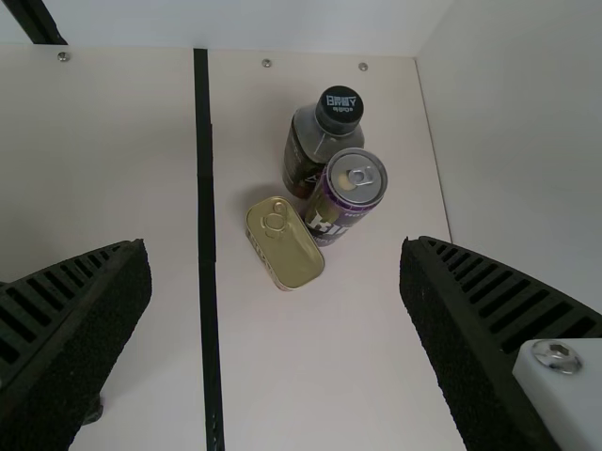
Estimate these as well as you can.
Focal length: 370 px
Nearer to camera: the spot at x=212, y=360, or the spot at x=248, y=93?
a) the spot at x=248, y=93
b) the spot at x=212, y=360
b)
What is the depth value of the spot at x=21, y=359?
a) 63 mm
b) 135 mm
a)
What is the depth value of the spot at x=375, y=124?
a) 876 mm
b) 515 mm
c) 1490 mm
b)
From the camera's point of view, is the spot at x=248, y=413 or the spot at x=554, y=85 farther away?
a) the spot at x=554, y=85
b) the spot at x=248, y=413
b)
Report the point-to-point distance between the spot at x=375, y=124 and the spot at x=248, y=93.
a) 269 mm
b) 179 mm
b)
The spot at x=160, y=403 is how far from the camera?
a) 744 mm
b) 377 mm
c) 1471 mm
b)
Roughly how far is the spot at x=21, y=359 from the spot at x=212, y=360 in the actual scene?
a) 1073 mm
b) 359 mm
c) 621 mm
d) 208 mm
b)
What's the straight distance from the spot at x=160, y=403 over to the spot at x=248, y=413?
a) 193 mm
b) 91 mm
b)
